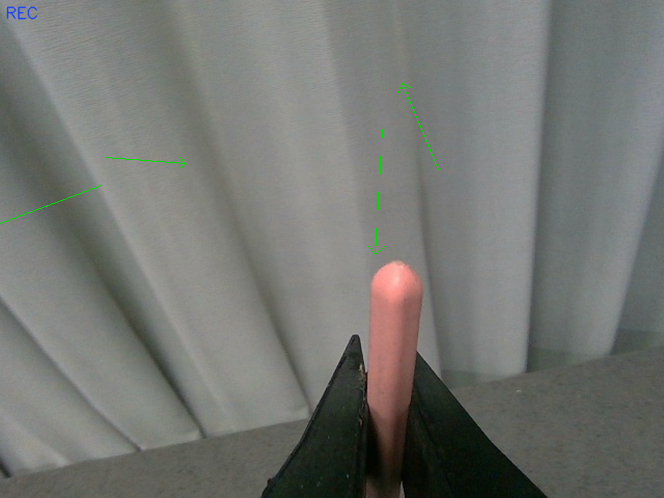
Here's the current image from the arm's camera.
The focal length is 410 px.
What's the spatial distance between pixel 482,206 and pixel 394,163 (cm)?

~10.8 cm.

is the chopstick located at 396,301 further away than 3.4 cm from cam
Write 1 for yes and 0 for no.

1

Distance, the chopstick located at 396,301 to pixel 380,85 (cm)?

~27.6 cm.

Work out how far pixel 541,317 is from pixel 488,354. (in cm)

~9.6 cm.

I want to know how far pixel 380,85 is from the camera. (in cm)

~30.9 cm.

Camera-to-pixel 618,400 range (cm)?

~45.7 cm.

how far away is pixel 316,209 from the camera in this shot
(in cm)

~36.8 cm.

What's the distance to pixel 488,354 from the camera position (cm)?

~50.8 cm.

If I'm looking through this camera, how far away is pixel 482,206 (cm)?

~39.2 cm.

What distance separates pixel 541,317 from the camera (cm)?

~54.0 cm.

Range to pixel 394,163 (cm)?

~34.2 cm.

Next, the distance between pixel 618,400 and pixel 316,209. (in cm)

~40.2 cm.

